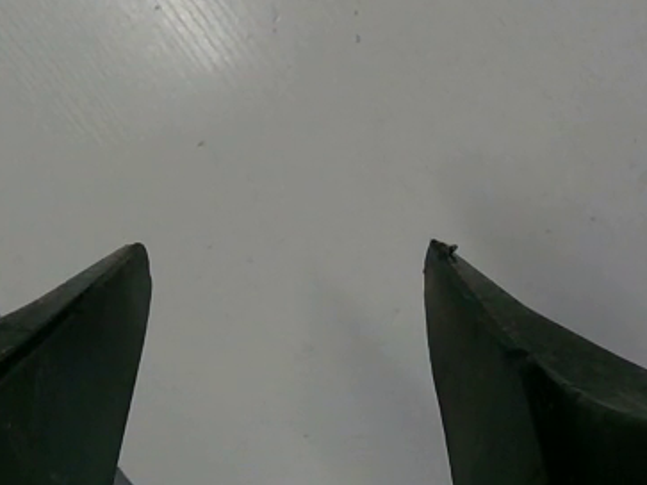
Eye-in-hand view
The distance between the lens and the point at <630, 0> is 25cm.
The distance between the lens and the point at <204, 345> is 32cm.
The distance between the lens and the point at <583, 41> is 26cm.
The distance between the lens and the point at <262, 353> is 32cm.
